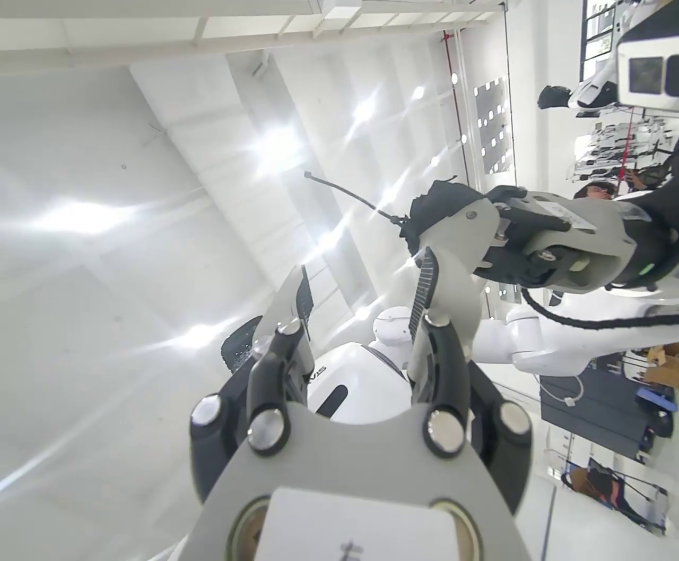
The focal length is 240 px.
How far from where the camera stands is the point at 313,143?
10.329 ft

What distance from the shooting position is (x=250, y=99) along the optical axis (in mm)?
2790

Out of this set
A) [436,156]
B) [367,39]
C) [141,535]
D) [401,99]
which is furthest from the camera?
[436,156]

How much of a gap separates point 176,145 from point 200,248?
990 mm

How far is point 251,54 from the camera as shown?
264.0cm

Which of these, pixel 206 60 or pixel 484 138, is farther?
pixel 484 138

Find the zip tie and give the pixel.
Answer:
(343, 189)

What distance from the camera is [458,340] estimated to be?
0.087m

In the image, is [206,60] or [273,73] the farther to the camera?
[273,73]

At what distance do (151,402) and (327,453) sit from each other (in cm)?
340.4

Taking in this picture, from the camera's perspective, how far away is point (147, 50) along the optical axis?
1857mm

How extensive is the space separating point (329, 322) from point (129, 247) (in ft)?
7.984

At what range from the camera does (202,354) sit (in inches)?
104.29

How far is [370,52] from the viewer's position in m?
3.720

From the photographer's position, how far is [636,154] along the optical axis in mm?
3448

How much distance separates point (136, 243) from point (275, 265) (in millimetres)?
1275

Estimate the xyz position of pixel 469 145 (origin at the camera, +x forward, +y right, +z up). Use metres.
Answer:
(5.811, 2.708, 2.871)

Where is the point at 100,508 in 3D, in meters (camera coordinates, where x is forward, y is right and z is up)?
(2.072, -2.324, -2.198)
